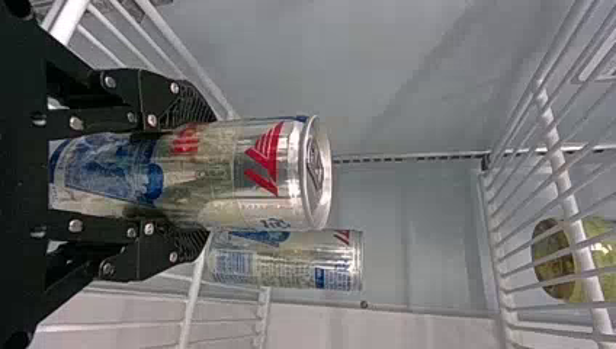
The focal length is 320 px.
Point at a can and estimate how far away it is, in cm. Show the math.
Location: (294, 259)
Endpoints: (207, 260), (362, 260)
Size in pixels = 362 - 207 = 155 px
Actual size ≈ 13.1 cm
Depth = focal length · actual size / size in pixels = 320 · 13.1 / 155 = 27.0 cm
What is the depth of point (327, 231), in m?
0.273
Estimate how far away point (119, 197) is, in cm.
14.1
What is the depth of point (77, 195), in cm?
14.7
